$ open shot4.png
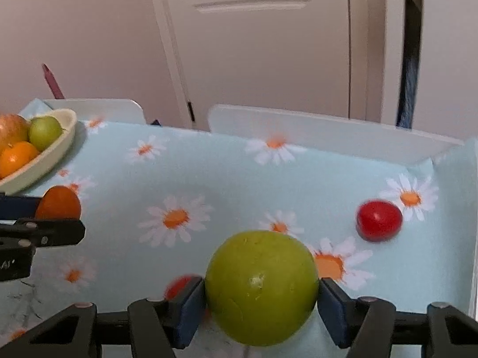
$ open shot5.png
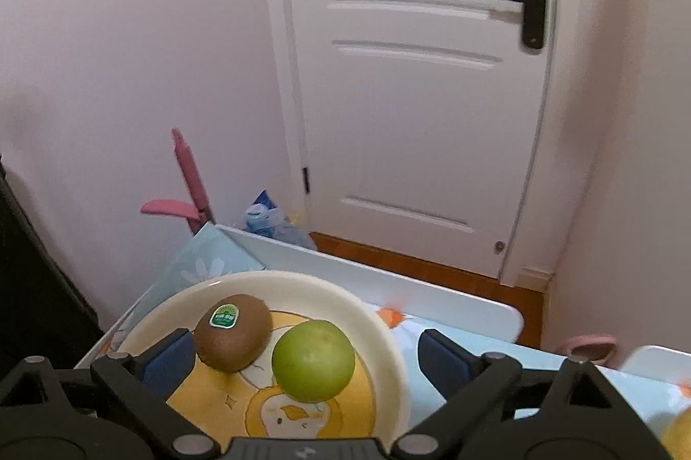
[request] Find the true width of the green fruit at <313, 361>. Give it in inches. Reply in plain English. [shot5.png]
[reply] The green fruit at <313, 361> is approximately 2.1 in in width.
